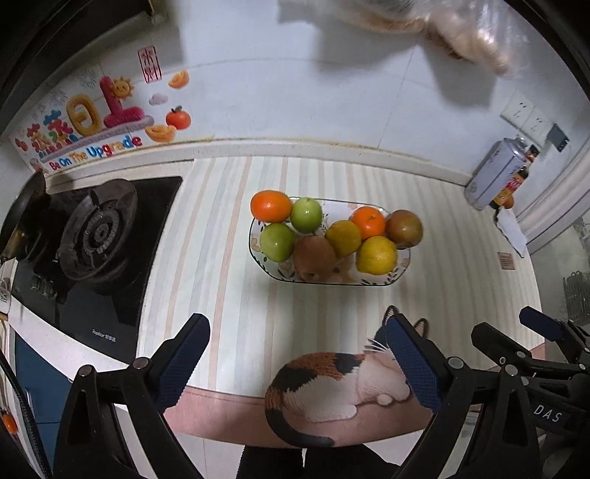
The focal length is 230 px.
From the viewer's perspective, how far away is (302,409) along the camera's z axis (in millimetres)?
272

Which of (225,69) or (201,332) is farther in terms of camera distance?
(225,69)

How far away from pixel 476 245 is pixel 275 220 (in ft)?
1.539

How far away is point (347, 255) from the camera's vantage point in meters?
0.344

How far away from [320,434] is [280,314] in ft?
0.666

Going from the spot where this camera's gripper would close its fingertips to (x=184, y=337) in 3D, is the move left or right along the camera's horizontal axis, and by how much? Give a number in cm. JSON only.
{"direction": "left", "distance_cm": 4.8}

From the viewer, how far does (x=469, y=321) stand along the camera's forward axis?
336mm

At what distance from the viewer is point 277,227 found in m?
0.336

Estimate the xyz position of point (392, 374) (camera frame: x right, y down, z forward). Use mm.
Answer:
(152, 197, 298)

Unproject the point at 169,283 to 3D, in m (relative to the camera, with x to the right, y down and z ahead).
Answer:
(-0.219, 0.056, 0.343)

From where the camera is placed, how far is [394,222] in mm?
335

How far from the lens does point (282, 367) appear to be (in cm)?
30.0

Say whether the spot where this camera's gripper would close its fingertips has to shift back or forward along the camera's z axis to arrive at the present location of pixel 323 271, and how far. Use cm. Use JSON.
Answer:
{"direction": "forward", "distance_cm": 18.1}

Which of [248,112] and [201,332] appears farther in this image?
[248,112]

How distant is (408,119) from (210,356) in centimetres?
56.8

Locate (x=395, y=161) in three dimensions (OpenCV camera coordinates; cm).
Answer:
(23.4, -21.0, 47.0)

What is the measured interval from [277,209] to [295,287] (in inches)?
4.92

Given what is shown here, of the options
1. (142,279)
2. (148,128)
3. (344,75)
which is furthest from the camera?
(148,128)

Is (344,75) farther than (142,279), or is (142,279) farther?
(142,279)

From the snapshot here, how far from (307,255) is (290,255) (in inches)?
1.59

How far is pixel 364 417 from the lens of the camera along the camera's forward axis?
267mm

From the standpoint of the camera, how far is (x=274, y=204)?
0.333 metres

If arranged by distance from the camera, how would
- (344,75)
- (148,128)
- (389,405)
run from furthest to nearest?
(148,128) > (344,75) > (389,405)

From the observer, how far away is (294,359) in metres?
0.306

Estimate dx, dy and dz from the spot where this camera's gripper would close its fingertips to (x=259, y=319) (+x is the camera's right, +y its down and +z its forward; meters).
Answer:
(-0.056, 0.069, 0.199)

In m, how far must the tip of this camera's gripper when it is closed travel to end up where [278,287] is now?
0.226

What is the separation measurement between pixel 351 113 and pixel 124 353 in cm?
61.3
